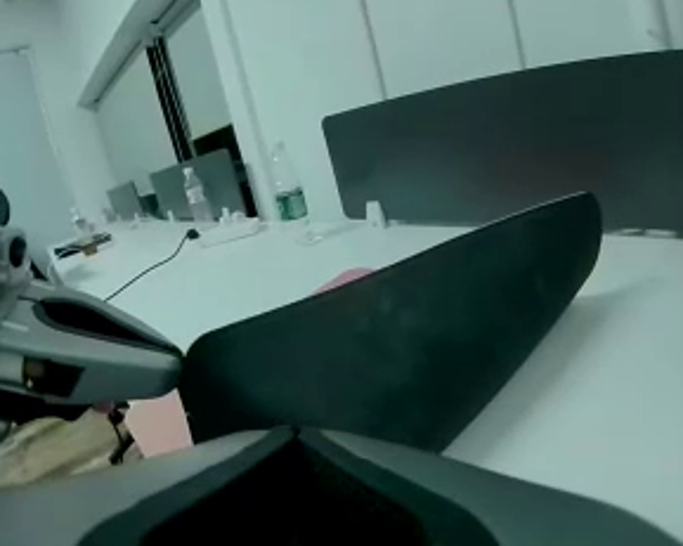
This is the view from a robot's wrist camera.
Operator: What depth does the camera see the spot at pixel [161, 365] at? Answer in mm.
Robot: 178 millimetres
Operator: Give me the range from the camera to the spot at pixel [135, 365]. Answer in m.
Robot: 0.166 metres
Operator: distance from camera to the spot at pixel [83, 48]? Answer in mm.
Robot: 1722 millimetres
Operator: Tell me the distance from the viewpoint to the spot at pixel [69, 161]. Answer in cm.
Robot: 225.2 centimetres
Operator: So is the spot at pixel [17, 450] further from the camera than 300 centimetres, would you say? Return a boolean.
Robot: false
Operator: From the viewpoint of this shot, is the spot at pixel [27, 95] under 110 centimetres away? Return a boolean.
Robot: false
